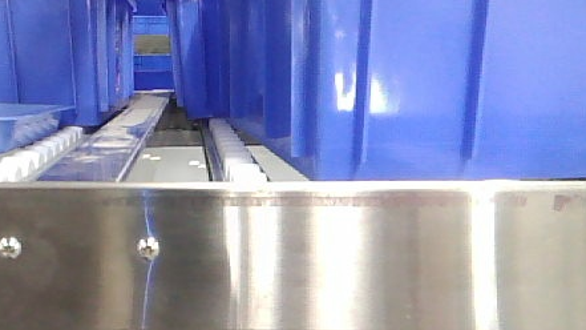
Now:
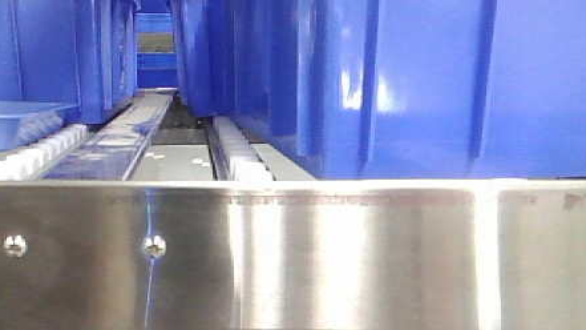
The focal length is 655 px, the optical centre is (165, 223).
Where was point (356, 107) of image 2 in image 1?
[349, 109]
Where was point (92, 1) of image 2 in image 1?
[88, 4]
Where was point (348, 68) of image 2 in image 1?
[342, 70]
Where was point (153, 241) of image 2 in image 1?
[147, 242]
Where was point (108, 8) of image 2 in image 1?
[104, 10]
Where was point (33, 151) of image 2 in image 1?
[29, 153]
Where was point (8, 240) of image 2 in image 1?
[3, 241]
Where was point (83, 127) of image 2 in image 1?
[78, 129]
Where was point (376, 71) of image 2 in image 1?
[369, 73]
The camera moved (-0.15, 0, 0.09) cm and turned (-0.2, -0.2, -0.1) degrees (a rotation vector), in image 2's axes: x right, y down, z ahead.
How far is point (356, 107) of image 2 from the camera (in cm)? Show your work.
Match in image 1: (349, 109)
Lens distortion: small
With the camera's turn undone = (349, 109) rotated by (0.2, 0.2, 0.1) degrees = (352, 107)
Shift in x = 352 - 356 = -4 px, too small to triangulate
Depth by eye ≈ 35.0 cm
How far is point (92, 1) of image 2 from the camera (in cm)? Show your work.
Match in image 1: (88, 4)
Lens distortion: small
With the camera's turn undone = (88, 4) rotated by (0.2, 0.2, 0.1) degrees = (91, 1)
Shift in x = 91 - 92 = -1 px, too small to triangulate
Depth by eye ≈ 69.4 cm
